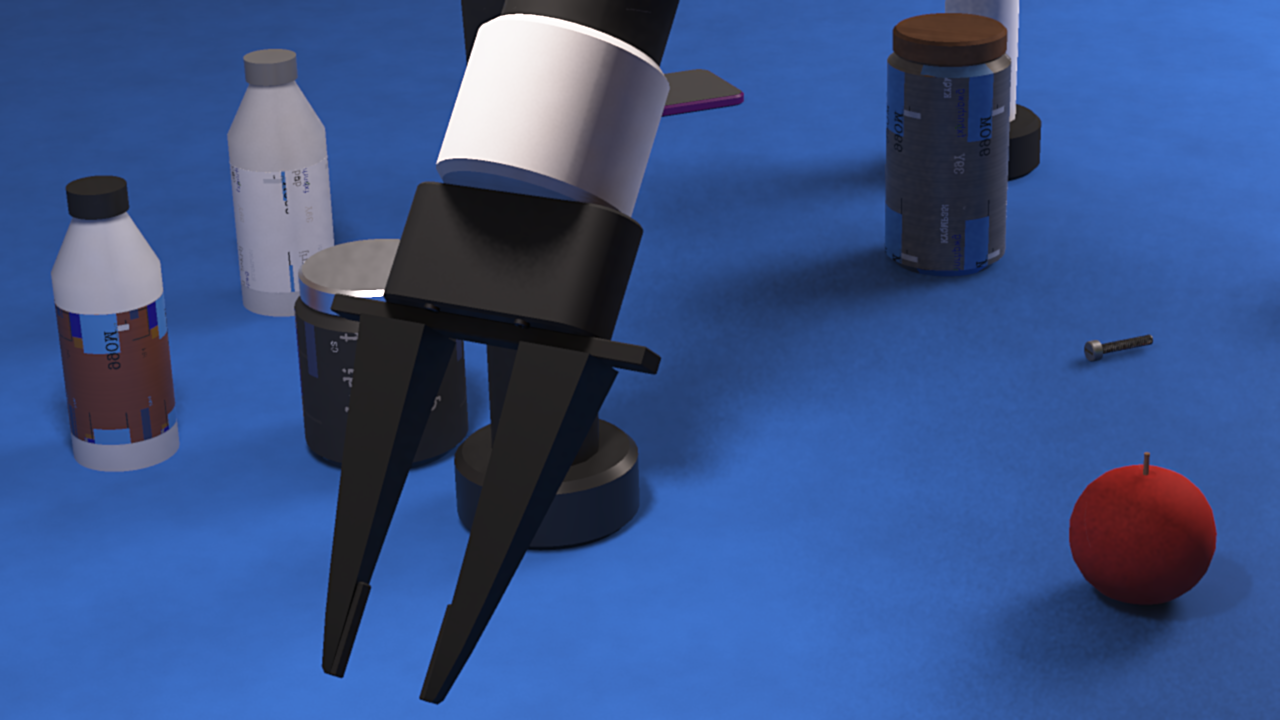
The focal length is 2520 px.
The Euclidean distance from the jar at pixel column 947, row 143 to the bolt at pixel column 1100, row 349 measures 0.17 meters.
The segment joining the point at column 287, row 336 and the bottle at pixel column 113, row 333 has a length of 0.20 meters.
The bolt at pixel column 1100, row 349 lies at roughly 1.38 meters from the camera.
The point at column 854, row 596 lies at a distance from the point at column 1038, row 653 of about 0.09 meters.
In the depth comparison of the jar at pixel column 947, row 143 and the bottle at pixel column 113, row 333, the closer one is the bottle.
